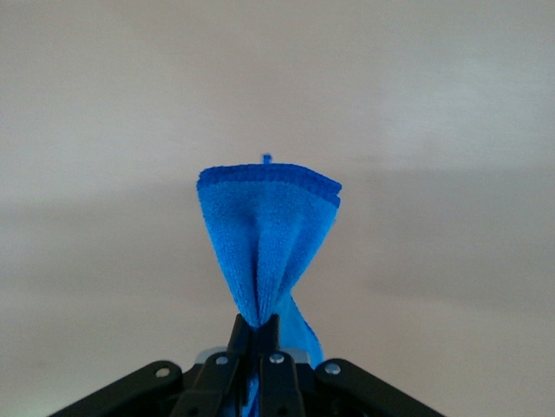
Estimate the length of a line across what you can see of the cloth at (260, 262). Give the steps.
True size ≈ 7.3 cm
Edge pixels: (254, 327), (271, 163)
Size in pixels = √((271 - 254)² + (327 - 163)²) = 165 px
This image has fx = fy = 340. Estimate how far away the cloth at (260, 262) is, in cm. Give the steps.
Depth = focal length × true size / size in pixels = 340 × 7.3 / 165 = 15.0 cm
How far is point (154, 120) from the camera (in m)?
0.428
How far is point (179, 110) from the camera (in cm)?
42.2
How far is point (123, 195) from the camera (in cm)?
44.7
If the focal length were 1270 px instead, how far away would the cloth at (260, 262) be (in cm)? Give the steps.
Depth = focal length × true size / size in pixels = 1270 × 7.3 / 165 = 56.2 cm
